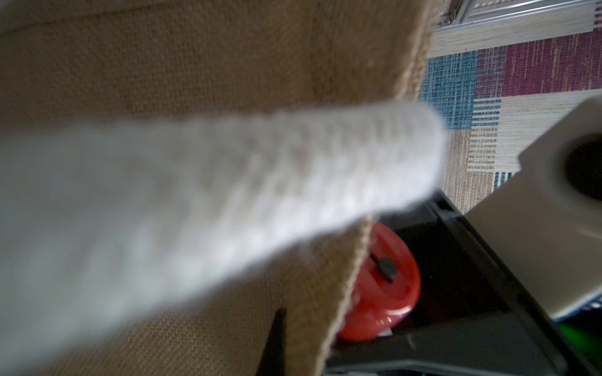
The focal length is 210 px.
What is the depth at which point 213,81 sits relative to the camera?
3.55 inches

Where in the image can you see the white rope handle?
[227, 178]

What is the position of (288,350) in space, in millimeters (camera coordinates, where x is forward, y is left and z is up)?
(68, 2, -50)

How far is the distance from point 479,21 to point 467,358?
0.81 m

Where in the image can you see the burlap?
(195,65)

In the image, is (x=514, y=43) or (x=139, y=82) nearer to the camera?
(x=139, y=82)

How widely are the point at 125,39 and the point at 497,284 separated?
0.19 meters

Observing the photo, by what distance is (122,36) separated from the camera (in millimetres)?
90

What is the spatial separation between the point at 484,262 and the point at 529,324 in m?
0.02

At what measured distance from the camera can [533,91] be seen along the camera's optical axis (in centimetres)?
55.5

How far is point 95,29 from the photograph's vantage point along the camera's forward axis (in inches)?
3.56

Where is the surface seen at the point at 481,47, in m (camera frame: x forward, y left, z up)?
(0.582, -0.520, 0.367)

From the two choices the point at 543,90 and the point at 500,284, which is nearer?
the point at 500,284

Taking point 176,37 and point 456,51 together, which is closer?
point 176,37

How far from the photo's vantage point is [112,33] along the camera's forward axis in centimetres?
9.0

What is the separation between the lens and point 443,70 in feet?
2.05

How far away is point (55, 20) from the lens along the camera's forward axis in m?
0.09

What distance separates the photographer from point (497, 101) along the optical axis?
1.922 ft

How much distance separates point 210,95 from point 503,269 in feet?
0.49
